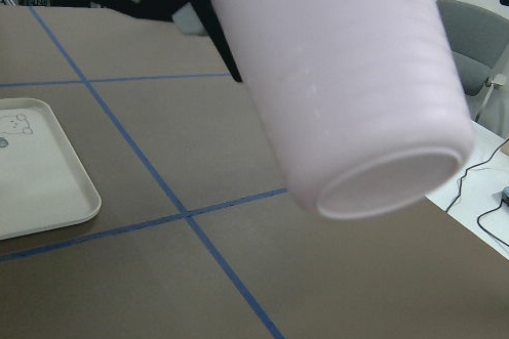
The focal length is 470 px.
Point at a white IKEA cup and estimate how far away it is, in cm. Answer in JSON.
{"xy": [328, 17], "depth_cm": 15.6}
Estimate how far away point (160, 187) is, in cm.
66.0
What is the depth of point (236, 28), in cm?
17.4
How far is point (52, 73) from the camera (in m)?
0.861
